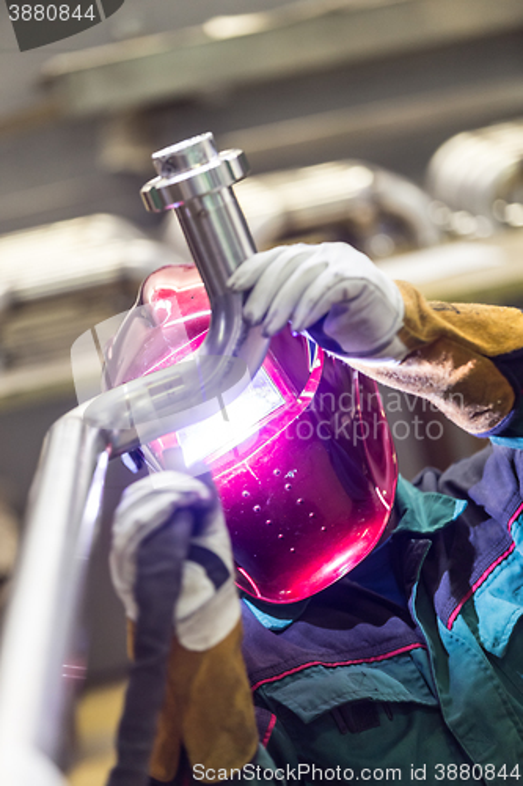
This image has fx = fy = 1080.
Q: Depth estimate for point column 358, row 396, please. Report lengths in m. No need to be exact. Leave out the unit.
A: 1.19
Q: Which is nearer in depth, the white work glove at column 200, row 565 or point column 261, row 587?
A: white work glove at column 200, row 565
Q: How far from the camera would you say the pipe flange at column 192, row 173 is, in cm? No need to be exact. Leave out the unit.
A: 92
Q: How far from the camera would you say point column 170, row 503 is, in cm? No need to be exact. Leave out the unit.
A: 80
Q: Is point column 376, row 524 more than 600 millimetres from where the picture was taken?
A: yes
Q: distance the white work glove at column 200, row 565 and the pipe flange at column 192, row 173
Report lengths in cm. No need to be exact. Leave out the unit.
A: 33
